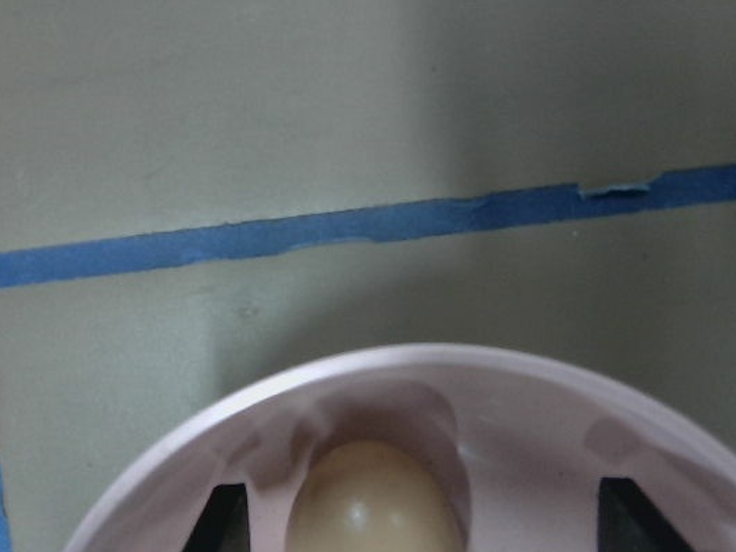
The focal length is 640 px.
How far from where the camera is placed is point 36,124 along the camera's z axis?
0.17m

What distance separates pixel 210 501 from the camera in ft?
0.46

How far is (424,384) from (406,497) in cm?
3.0

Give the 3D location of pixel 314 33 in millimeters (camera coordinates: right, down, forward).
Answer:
(-14, -65, 172)

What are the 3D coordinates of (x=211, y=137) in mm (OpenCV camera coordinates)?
(-42, -38, 174)

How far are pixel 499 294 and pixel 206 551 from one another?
0.321ft

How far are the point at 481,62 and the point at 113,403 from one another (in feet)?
0.45

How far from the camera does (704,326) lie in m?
0.17

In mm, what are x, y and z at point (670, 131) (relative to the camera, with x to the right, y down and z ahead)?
(81, -39, 172)

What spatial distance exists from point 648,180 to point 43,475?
0.19 meters

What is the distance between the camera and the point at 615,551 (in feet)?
0.45

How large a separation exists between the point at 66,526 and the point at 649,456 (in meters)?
0.16

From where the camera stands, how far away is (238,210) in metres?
0.17

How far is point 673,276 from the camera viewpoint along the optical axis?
0.17 meters

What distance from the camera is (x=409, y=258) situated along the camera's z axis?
175 mm

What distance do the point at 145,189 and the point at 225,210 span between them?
0.02 meters

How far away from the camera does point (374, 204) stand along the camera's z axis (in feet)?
0.57

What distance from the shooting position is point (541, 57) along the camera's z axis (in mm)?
171
